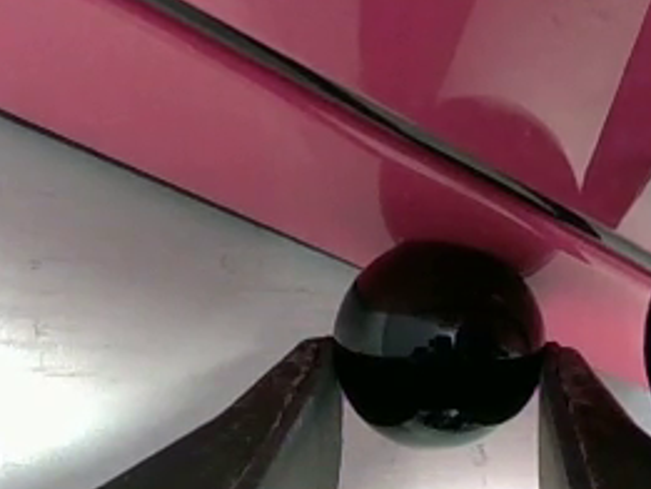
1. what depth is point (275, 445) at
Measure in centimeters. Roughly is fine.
10
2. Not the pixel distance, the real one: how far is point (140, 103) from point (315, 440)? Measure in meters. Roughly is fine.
0.05
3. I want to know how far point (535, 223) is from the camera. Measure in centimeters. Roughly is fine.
12
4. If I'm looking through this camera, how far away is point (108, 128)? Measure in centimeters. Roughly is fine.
14
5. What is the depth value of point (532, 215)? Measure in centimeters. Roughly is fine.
12
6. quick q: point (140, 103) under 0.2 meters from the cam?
yes
